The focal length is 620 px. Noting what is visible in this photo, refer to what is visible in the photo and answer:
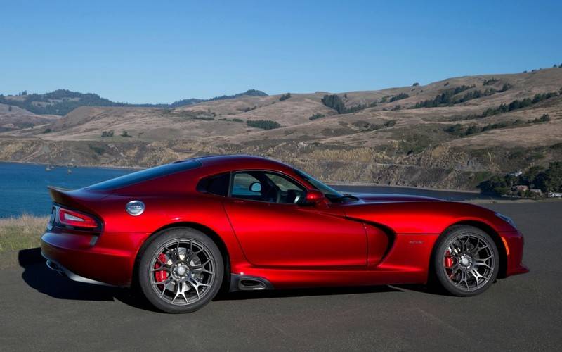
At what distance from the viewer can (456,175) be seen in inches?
2208

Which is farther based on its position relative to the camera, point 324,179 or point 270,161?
point 324,179

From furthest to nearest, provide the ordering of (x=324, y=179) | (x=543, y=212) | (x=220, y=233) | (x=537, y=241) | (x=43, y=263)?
1. (x=324, y=179)
2. (x=543, y=212)
3. (x=537, y=241)
4. (x=43, y=263)
5. (x=220, y=233)

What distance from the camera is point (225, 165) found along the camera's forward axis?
5766 millimetres

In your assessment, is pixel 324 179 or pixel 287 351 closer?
pixel 287 351

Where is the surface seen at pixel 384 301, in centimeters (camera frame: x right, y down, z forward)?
(96, 117, 579)

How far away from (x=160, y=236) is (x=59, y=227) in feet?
3.10

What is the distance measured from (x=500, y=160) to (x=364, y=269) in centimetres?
5693

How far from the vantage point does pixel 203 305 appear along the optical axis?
528cm

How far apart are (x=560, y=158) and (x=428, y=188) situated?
40.6 feet

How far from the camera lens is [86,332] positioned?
468 cm

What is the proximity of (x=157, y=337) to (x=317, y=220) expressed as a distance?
1.82 metres

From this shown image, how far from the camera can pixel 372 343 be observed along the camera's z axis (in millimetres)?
4508

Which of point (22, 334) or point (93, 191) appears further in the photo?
point (93, 191)

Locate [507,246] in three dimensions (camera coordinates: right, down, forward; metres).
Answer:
(2.24, 0.70, 6.16)

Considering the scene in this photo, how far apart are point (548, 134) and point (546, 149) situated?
24.4ft

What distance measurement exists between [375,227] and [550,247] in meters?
4.55

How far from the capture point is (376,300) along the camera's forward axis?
581 centimetres

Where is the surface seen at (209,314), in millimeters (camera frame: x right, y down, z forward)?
(-601, 1164, 5250)

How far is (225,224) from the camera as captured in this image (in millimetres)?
5383

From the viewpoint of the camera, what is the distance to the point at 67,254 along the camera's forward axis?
17.0ft

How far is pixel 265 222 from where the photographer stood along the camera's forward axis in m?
5.51

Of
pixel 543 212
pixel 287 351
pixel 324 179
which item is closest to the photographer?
pixel 287 351
